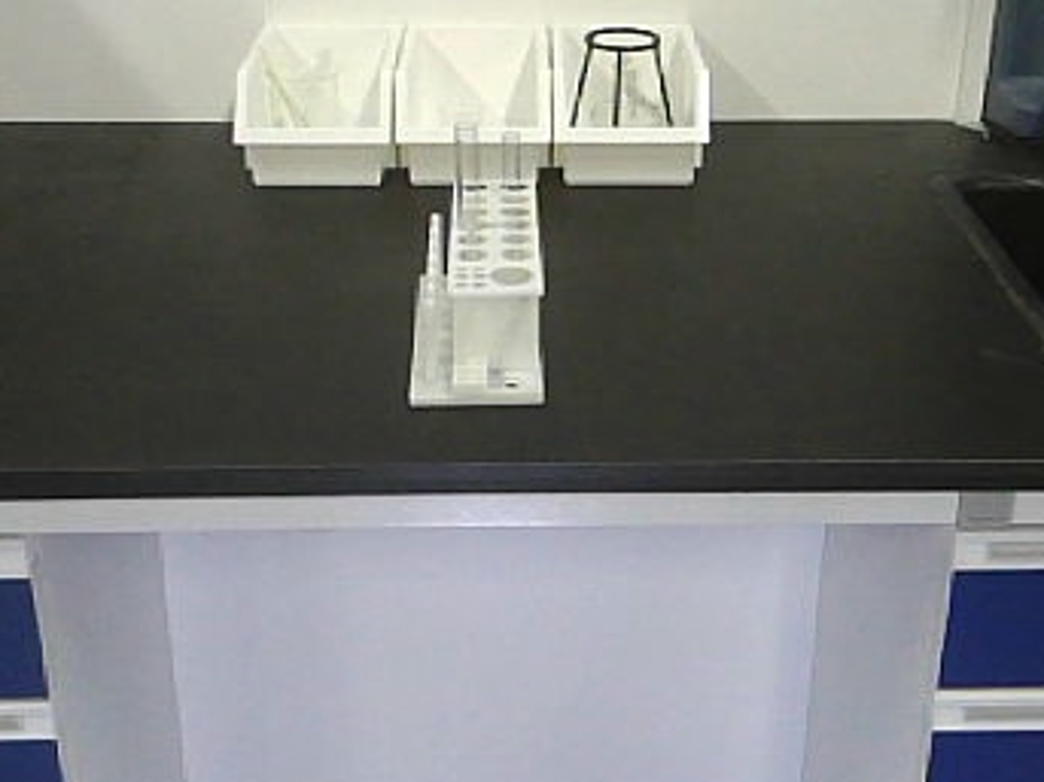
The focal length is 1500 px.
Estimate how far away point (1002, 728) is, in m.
1.169
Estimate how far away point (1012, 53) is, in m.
1.640
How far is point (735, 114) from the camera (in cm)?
167.8
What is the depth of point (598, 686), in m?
1.567
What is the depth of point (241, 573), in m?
1.491
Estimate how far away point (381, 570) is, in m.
1.503
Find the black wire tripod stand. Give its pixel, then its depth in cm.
(619, 50), 163.3 cm
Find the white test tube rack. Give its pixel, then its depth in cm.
(479, 308), 109.7 cm
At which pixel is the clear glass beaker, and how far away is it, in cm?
(299, 86), 162.3 cm
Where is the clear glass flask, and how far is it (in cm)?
(622, 86), 157.0 cm
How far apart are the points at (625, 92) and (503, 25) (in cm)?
17.1
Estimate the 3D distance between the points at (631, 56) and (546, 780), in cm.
79.4
